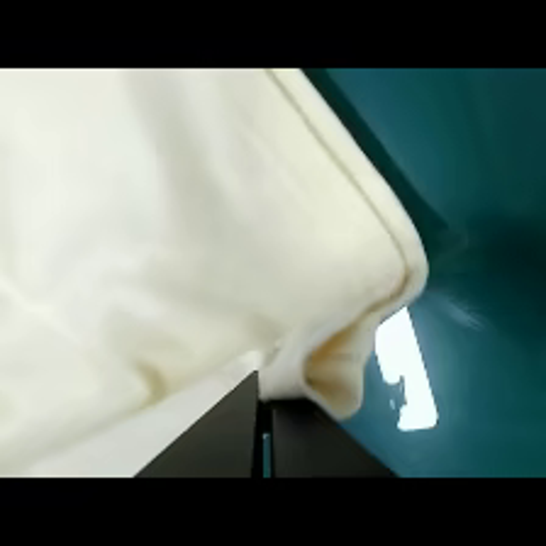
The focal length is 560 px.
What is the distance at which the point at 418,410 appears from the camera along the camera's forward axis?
0.22 metres

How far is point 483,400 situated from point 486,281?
4.5 cm

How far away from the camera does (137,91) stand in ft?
0.69

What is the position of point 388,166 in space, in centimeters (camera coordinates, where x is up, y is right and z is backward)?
(4.7, 5.3, -19.3)

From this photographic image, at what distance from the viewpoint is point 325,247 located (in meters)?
0.20

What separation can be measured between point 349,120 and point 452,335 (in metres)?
0.08

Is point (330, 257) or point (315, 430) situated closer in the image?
point (315, 430)

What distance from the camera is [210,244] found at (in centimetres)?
21.9

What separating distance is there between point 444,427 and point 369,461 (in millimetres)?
120

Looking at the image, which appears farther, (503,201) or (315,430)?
(503,201)

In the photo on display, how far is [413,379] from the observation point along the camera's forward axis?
21.4 cm

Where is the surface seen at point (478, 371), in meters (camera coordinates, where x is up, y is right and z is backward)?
(-0.025, 0.087, -0.200)

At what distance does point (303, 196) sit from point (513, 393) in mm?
102

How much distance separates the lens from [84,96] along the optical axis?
22.6cm

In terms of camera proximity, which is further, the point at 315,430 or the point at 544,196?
the point at 544,196

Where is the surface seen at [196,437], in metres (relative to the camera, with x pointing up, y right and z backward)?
(-0.029, -0.009, -0.120)

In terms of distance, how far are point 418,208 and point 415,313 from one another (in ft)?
0.13

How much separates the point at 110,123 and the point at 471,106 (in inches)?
5.23

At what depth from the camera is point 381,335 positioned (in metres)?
0.21

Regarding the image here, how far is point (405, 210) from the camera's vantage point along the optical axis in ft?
0.64

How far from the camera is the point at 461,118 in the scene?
0.585 feet
